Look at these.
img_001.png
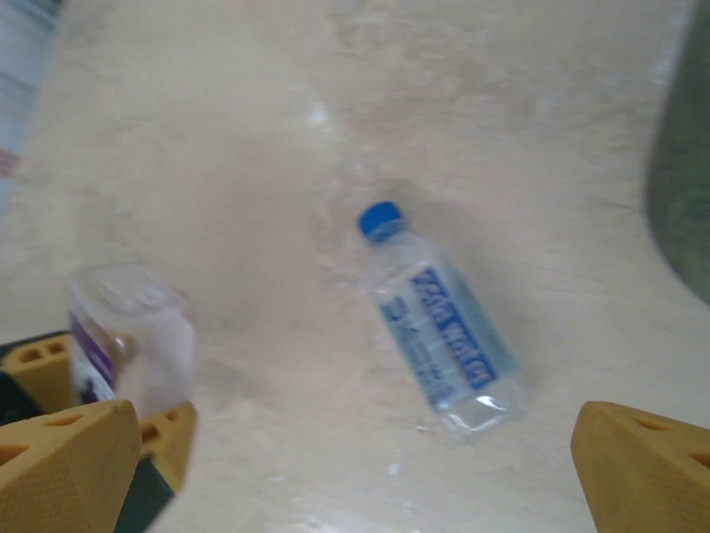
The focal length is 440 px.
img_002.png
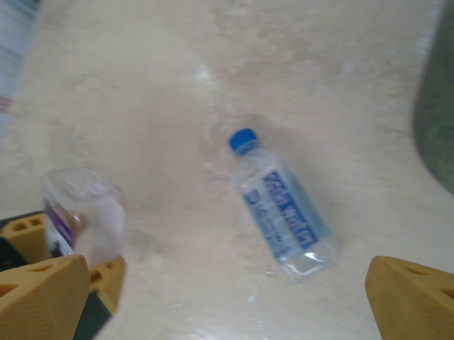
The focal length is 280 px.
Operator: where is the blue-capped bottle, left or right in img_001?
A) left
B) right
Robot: B)
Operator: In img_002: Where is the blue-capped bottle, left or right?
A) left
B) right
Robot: B)
